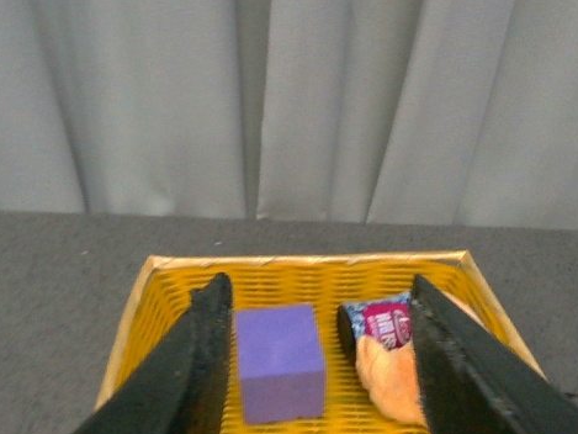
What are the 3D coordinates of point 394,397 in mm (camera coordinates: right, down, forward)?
(72, 122, 340)

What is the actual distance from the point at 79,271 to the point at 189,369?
45.0 cm

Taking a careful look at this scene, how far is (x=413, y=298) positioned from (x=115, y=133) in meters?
0.469

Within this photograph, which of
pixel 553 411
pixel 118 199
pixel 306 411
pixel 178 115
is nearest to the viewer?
pixel 553 411

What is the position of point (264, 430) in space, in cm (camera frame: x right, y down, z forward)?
(-1.8, 15.2, 35.2)

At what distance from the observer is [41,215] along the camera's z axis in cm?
54.5

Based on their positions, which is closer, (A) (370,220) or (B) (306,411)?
(B) (306,411)

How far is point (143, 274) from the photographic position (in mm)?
396

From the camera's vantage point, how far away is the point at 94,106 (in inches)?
19.35

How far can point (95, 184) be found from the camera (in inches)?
21.50

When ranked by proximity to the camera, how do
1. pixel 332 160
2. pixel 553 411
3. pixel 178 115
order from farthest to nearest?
1. pixel 332 160
2. pixel 178 115
3. pixel 553 411

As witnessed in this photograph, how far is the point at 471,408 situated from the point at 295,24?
0.376 meters

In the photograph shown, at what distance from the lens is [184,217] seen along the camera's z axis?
21.86 inches

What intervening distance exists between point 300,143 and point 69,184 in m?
0.259

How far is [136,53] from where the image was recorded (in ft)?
1.469

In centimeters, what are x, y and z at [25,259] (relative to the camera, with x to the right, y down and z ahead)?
(-26.8, 4.3, 48.8)

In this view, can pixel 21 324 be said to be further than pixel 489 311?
Yes

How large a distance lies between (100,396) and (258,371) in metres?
0.098

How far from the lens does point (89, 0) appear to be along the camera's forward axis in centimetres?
42.7

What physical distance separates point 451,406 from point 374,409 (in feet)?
1.020

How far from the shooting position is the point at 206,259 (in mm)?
414

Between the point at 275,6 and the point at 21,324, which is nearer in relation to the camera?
the point at 275,6

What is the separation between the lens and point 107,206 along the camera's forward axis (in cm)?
55.8
